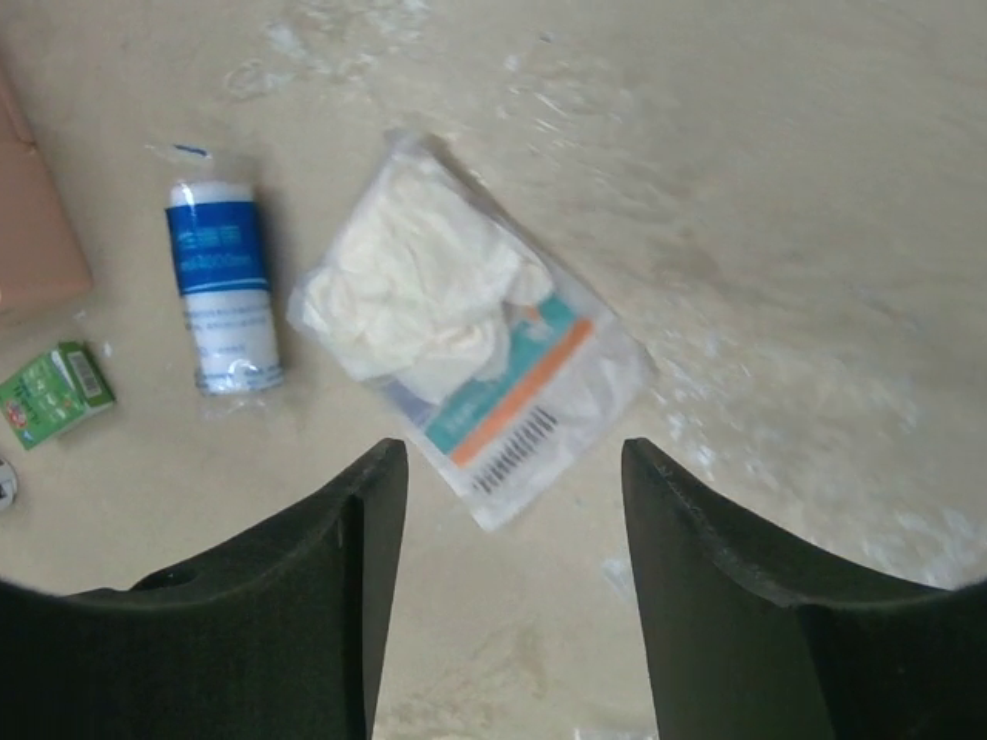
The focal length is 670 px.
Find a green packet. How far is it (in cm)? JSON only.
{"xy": [57, 393], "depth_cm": 31.1}
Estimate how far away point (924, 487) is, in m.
0.212
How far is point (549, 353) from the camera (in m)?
0.244
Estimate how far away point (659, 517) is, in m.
0.110
